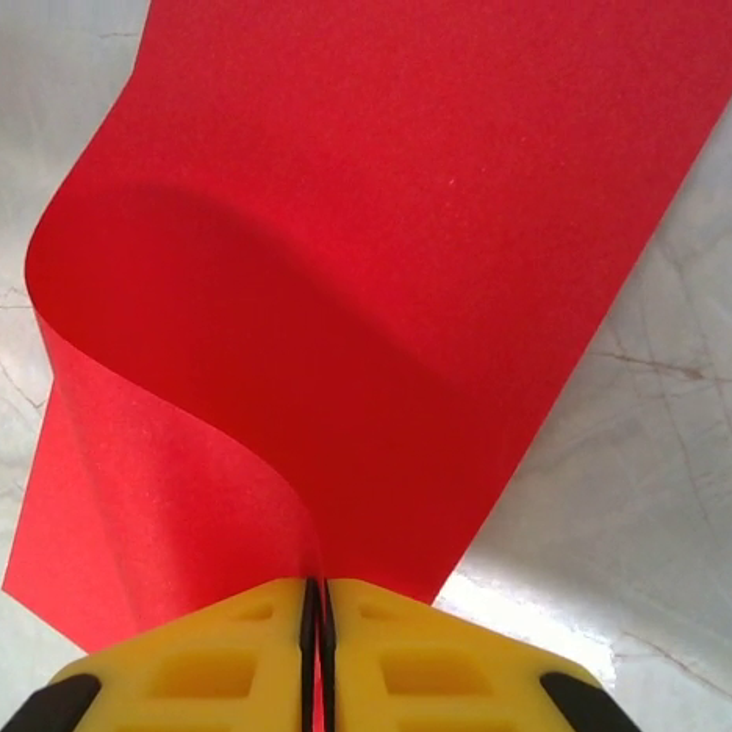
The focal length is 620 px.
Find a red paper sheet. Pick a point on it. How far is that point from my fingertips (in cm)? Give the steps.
Where the fingertips would meet: pixel (316, 609), depth ≈ 9.3 cm
Red paper sheet: pixel (340, 243), depth ≈ 10.6 cm
Ahead = object depth − fingertip depth = 10.6 − 9.3 = 1.3 cm
Right of the fingertips ≈ 0.4 cm
Down from the fingertips ≈ -5.8 cm
Straight-line distance = √(ahead² + right² + down²) = √(1.3² + 0.4² + (-5.8)²) = 6.0 cm
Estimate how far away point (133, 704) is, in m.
0.058
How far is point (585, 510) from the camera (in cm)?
10.0
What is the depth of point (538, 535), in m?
0.103
